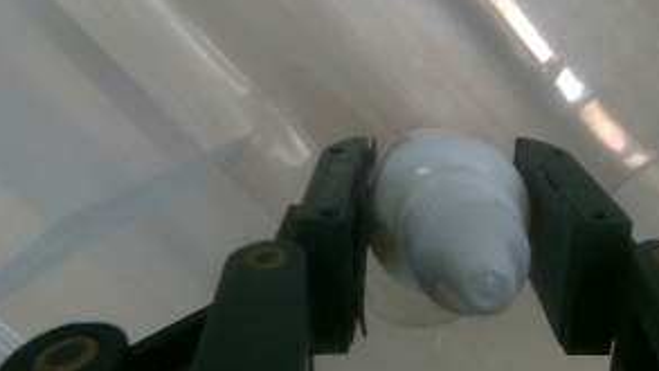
Could a parallel gripper set to 1.4cm close around the white bottle? (yes/no)
no
